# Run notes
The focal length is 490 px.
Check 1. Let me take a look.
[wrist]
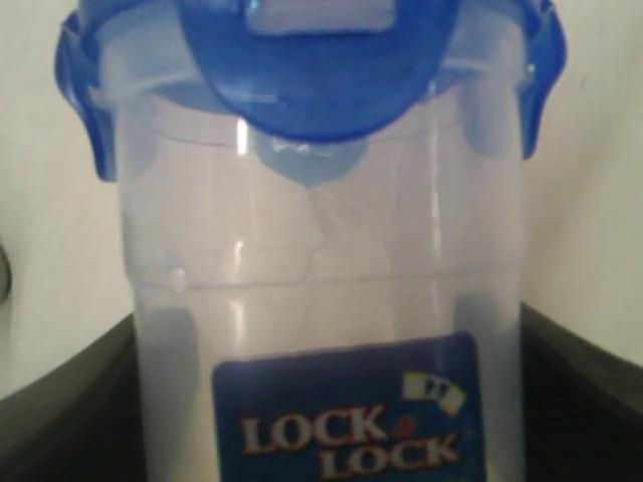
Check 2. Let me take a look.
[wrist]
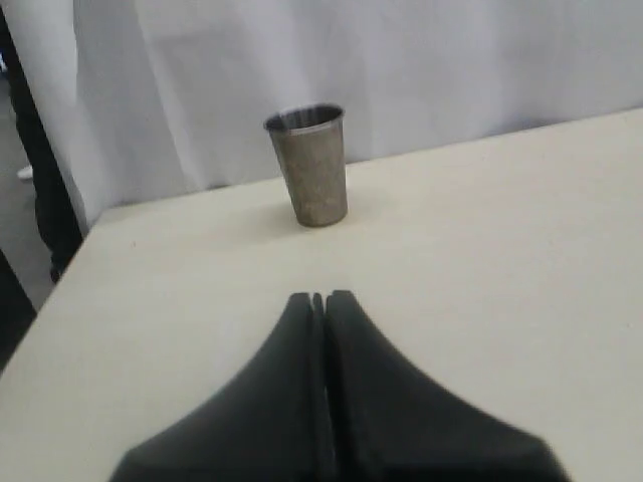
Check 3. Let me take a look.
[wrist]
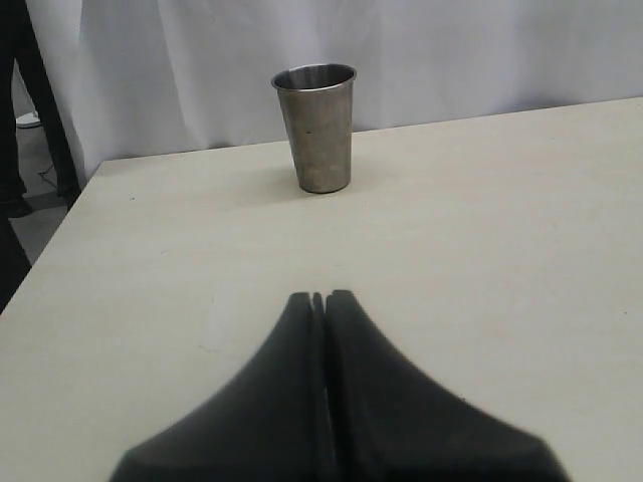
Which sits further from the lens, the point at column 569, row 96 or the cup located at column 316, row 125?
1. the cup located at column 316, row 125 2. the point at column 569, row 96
2
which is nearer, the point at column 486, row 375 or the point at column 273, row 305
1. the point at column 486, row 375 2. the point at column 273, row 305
1
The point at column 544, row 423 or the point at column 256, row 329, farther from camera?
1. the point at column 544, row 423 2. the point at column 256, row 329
2
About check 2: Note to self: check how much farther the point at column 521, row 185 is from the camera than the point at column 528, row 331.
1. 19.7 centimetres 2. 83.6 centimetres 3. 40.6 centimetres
1
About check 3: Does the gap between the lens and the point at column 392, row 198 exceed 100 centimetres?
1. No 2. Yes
1
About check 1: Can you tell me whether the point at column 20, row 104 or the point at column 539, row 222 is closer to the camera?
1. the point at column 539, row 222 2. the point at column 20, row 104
1
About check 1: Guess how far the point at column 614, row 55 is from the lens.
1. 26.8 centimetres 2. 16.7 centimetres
2
